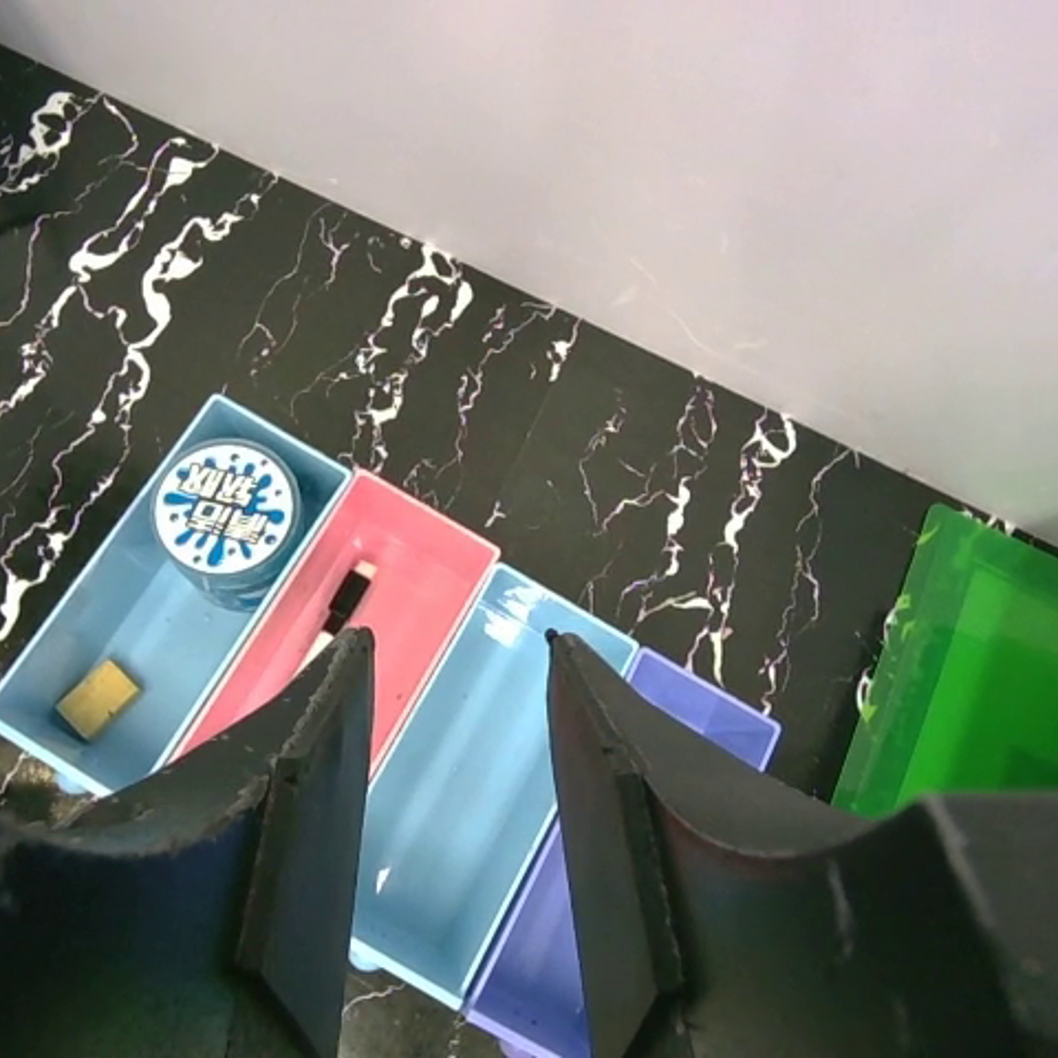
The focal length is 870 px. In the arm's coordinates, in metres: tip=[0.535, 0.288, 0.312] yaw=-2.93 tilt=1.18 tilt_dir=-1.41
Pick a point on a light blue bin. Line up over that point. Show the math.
Light blue bin: at (135, 611)
Spot straight below the gripper: (383, 755)
Gap right in the picture ~ -0.124 m
Gap up in the picture ~ 0.067 m
Picture right, in the arm's axes = (cos(yaw), sin(yaw)) = (cos(-2.93), sin(-2.93)) = (-0.978, -0.210)
Picture up, in the arm's axes = (-sin(yaw), cos(yaw)) = (0.210, -0.978)
Move = gap right * picture right + gap up * picture up = -0.124 * (-0.978, -0.210) + 0.067 * (0.210, -0.978) = (0.135, -0.039) m
Target = tip + move = (0.535, 0.288) + (0.135, -0.039) = (0.670, 0.249) m
Length of the move = sqrt(0.135**2 + (-0.039)**2) = 0.141 m
Already lined up (within 0.02 m)? 0.141 >= 0.02, so no
